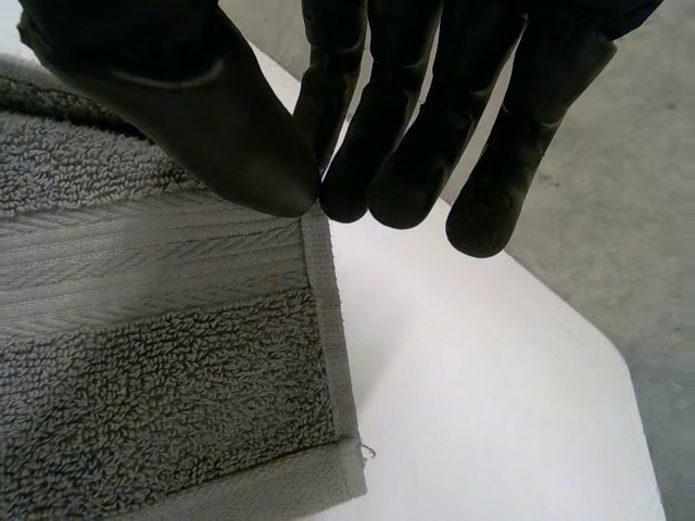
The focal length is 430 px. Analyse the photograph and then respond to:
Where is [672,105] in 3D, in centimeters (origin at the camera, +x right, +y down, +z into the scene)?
(36.1, -16.6, 46.4)

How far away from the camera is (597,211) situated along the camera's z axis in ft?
1.741

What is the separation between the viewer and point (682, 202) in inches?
19.30

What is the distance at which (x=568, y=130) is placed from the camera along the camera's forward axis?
515 millimetres

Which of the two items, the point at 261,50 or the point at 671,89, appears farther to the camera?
the point at 261,50

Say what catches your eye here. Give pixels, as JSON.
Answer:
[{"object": "ribbed band", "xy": [142, 255]}]

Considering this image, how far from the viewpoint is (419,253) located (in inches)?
18.68

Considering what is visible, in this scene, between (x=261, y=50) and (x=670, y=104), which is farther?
(x=261, y=50)

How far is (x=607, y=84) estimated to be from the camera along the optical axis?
48.2 cm

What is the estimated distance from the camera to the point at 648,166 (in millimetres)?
492

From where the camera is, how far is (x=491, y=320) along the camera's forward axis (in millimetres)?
472

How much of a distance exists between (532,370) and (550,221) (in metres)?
0.211

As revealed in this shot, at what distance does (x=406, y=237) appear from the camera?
479 millimetres

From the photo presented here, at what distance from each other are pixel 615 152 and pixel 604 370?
263mm

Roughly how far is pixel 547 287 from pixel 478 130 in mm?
235

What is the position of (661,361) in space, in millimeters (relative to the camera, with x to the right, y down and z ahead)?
(419, 139, 558)

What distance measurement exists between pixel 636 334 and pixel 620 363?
4.8 centimetres
